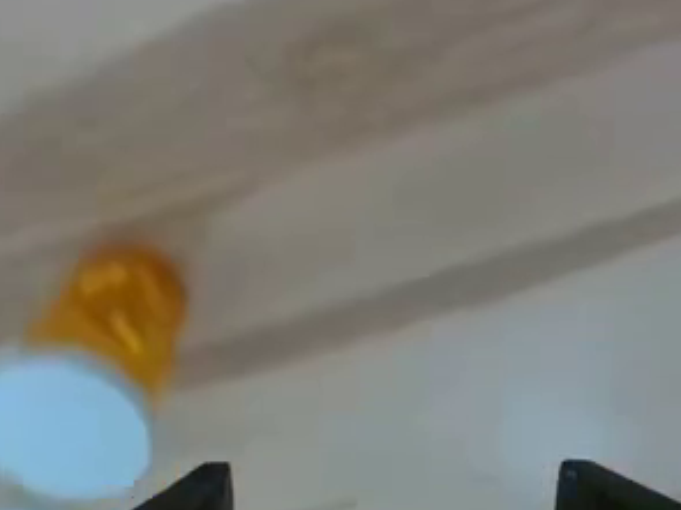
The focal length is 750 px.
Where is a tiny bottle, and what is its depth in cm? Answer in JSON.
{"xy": [93, 365], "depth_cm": 17.7}
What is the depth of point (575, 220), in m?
0.214
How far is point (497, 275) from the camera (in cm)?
22.5
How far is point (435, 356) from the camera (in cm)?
24.4
